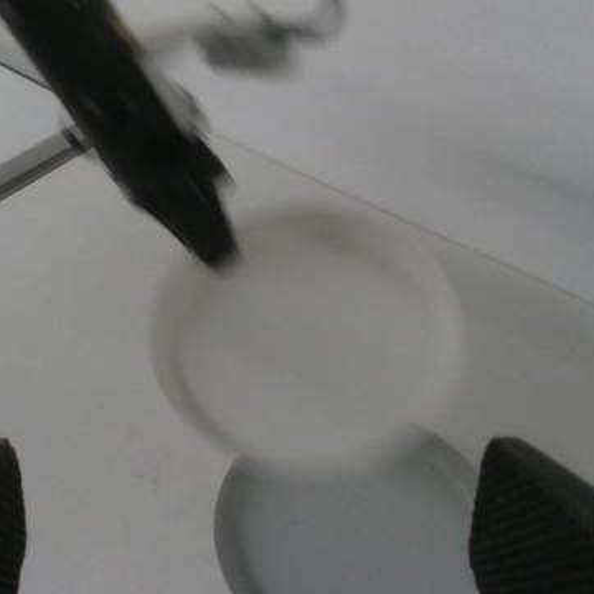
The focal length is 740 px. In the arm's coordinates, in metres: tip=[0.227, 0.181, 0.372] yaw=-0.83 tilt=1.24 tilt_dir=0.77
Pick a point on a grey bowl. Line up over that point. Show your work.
Grey bowl: at (344, 537)
Going straight down, the gripper lands: below the picture
Gap right in the picture ≈ 0.051 m
Gap up in the picture ≈ 0.211 m
Picture right, in the arm's axes = (cos(yaw), sin(yaw)) = (cos(-0.83), sin(-0.83)) = (0.675, -0.738)
Picture up, in the arm's axes = (-sin(yaw), cos(yaw)) = (0.738, 0.675)
Move = gap right · picture right + gap up · picture up = 0.051 · (0.675, -0.738) + 0.211 · (0.738, 0.675) = (0.190, 0.105) m
Goal = tip + move = (0.227, 0.181) + (0.190, 0.105) = (0.417, 0.286) m
Length of the move = √(0.190² + 0.105²) = 0.217 m
Already lined up (within 0.02 m)? 0.217 ≥ 0.02, so no
